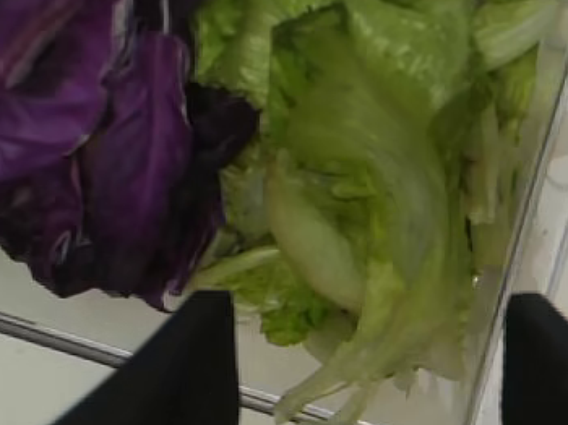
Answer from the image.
Scanning the picture right to left like Arabic text, which would you reach first, the lettuce located at (369, 128) or the purple cabbage located at (60, 128)? -> the lettuce
To pan the camera from the purple cabbage located at (60, 128) toward the lettuce located at (369, 128), which way should it turn, right or left? -> right
